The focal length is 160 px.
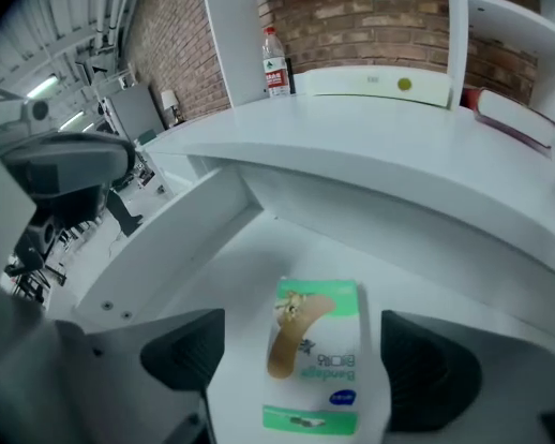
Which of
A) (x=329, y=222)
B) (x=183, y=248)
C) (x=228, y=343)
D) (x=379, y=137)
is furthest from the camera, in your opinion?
(x=183, y=248)

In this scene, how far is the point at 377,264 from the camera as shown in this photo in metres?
0.15

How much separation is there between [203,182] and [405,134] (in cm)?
21.5

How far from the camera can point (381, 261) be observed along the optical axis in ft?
0.49

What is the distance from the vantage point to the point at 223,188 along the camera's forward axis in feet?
0.74

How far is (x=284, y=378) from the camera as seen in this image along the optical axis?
0.09m

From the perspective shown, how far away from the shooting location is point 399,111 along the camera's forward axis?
14.0 centimetres

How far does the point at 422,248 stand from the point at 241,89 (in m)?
0.78

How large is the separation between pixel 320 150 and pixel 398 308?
0.15 metres

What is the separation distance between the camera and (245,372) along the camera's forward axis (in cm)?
10.7

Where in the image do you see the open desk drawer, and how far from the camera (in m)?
(219, 271), 0.191 m

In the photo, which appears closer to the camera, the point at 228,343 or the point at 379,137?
the point at 379,137

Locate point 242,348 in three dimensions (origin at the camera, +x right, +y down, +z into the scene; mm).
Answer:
(-35, 114, 124)

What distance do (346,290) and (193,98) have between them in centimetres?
181.3

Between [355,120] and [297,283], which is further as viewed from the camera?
[297,283]

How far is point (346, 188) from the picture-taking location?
4.90 inches

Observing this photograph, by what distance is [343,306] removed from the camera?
11.9cm

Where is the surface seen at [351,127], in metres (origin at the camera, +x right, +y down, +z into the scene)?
(0.051, -0.068, 0.098)
